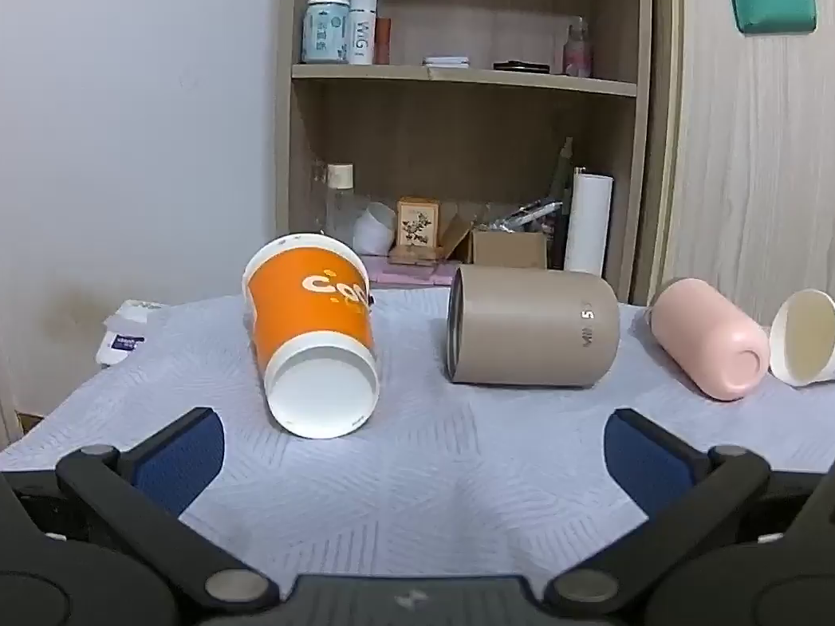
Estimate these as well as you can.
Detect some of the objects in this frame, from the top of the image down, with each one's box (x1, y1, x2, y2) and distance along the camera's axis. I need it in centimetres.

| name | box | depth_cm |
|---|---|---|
| white paper roll | [564, 171, 613, 275] | 83.7 |
| white paper cup | [353, 203, 396, 256] | 98.3 |
| cardboard box | [465, 229, 547, 270] | 90.8 |
| orange paper cup | [242, 233, 379, 439] | 34.1 |
| beige cylindrical cup | [447, 265, 620, 387] | 35.2 |
| pink bottle | [649, 278, 770, 401] | 34.9 |

